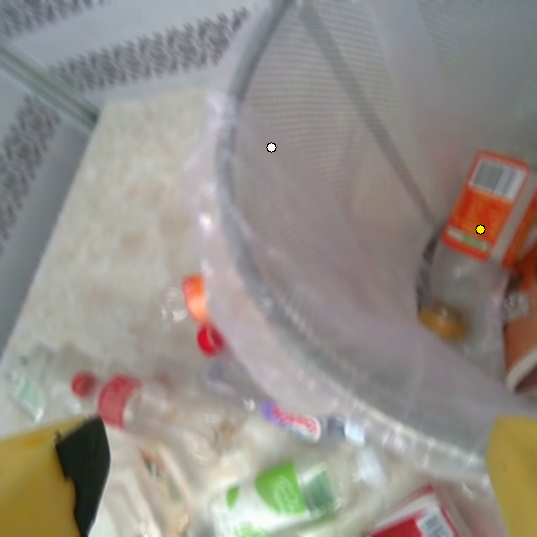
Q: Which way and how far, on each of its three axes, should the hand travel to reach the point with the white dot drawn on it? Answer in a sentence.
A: To land the fingertips on the point with the white dot drawn on it, translate the gripper 11 mm to the left, 36 mm up and 141 mm forward.
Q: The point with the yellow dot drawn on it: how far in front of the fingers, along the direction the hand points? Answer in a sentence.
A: Projected onto the approach axis, the distance from the fingertips to the point with the yellow dot drawn on it comes to 244 mm.
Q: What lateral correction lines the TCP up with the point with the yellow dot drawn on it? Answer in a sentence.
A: With respect to the gripper tips, the lateral displacement of the point with the yellow dot drawn on it is 141 mm to the right.
